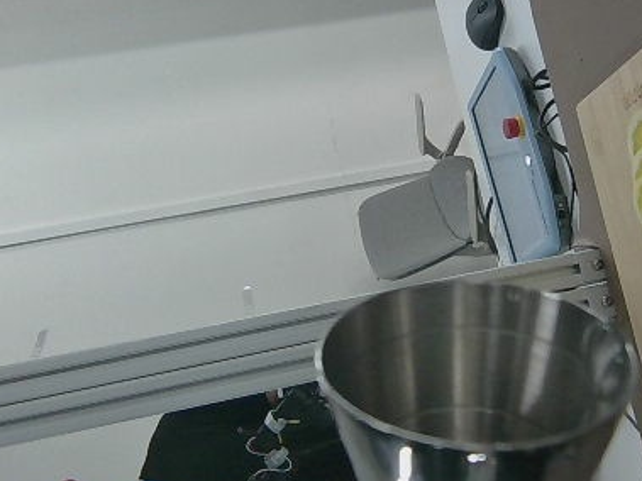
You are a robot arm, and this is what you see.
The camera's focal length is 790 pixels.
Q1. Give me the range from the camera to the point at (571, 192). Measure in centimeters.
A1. The point at (571, 192) sits about 97.1 cm away.

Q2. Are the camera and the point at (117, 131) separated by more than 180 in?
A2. No

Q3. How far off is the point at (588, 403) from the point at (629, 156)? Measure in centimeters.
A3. approx 42.2 cm

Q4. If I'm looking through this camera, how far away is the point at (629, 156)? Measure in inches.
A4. About 21.7 in from the camera.

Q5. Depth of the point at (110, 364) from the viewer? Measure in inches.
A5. Depth: 25.5 in.

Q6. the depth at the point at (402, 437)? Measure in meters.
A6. Close to 0.151 m.

